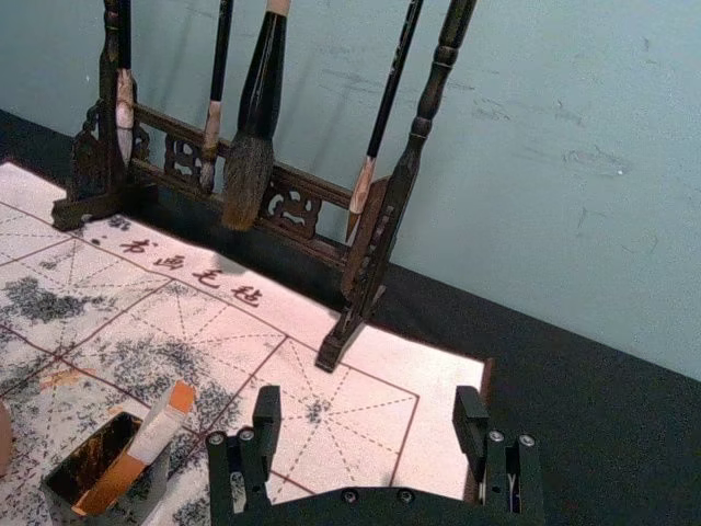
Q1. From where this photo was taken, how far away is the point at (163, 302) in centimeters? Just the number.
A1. 30.4

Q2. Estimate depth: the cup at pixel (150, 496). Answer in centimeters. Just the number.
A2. 19.4

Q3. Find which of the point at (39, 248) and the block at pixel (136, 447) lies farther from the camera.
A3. point at (39, 248)

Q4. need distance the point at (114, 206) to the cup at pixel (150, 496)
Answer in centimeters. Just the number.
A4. 27.3

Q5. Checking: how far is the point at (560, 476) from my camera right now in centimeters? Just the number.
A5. 26.2

